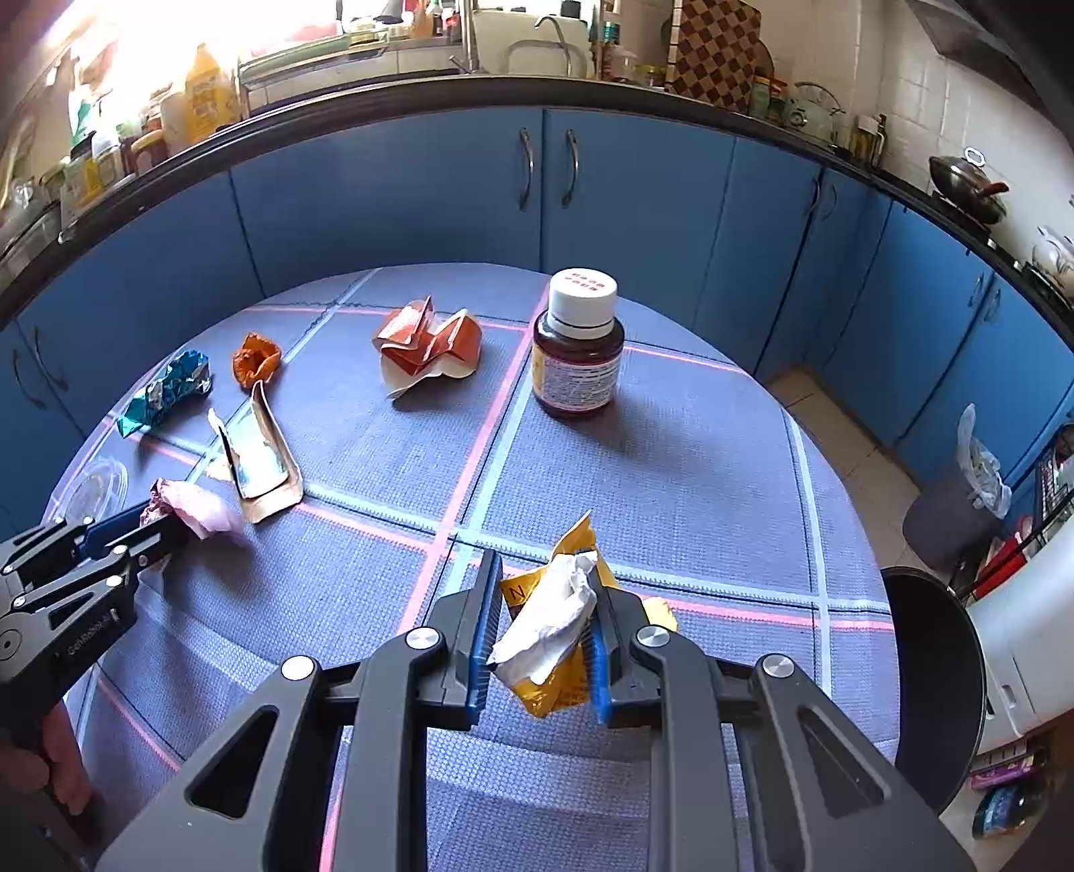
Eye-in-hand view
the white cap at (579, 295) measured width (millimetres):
29
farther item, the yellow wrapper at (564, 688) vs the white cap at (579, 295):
white cap
